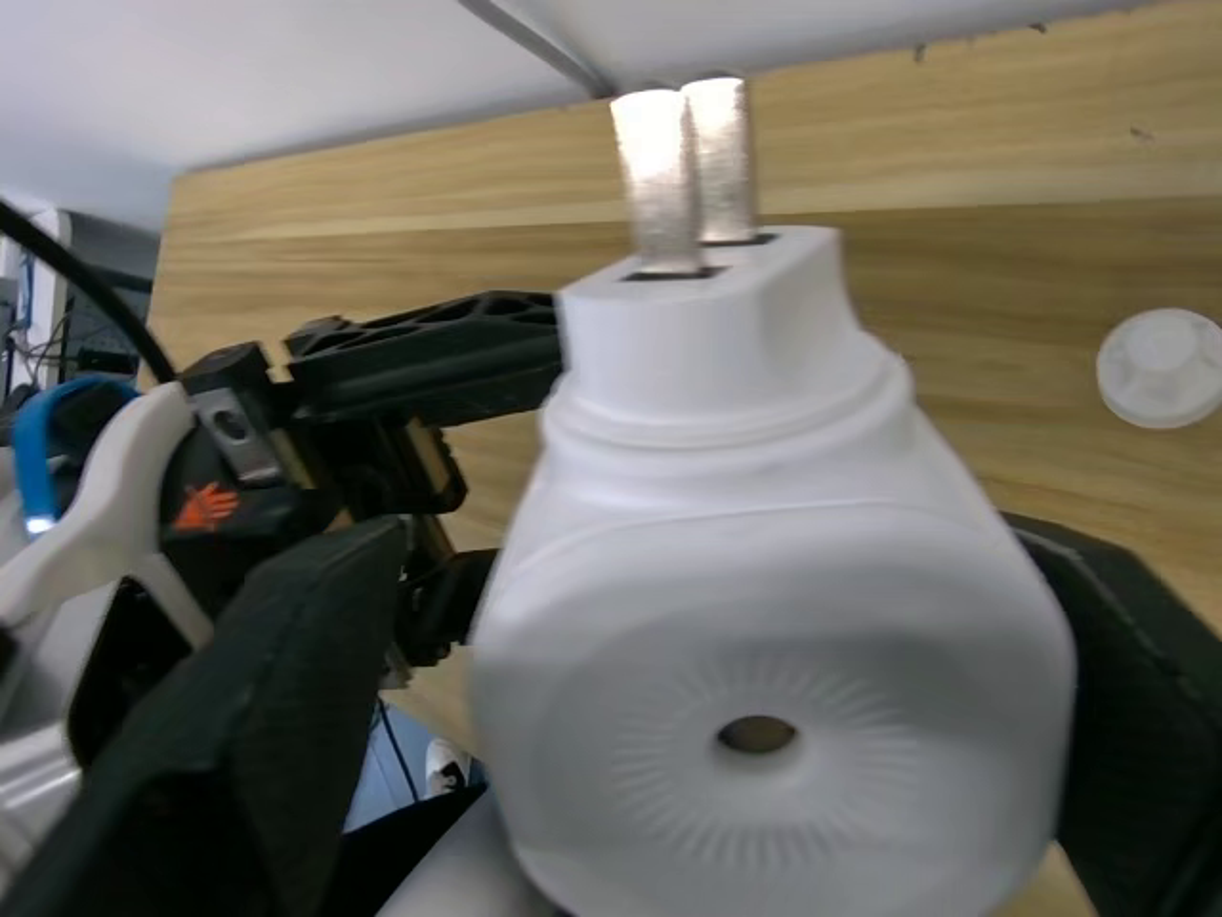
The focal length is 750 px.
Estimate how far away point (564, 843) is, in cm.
7.8
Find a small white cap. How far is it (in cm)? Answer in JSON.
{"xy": [1159, 358], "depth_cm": 19.6}
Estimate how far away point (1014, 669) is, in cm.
6.5
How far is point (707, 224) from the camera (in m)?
0.08
